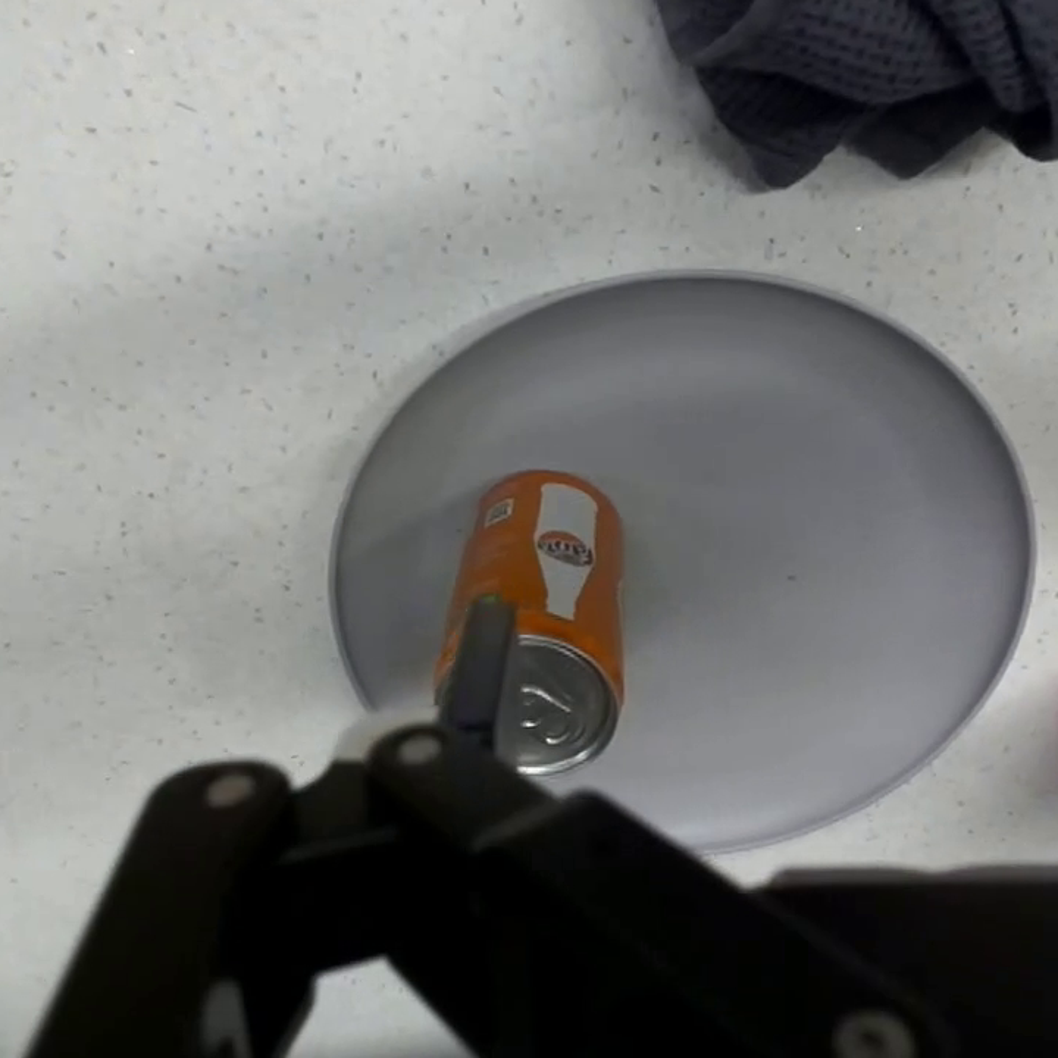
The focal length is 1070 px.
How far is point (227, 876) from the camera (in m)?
0.093
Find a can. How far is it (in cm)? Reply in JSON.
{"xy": [541, 560], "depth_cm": 33.3}
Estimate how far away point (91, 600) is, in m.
0.417
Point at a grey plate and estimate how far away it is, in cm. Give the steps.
Pixel: (789, 443)
Edge pixels: (399, 409), (996, 678)
Size in the image = √((996 - 399)² + (678 - 409)²) = 655 px
True size ≈ 25.8 cm
Depth = focal length · true size / size in the image = 1070 · 25.8 / 655 = 42.1 cm
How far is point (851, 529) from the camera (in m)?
0.406
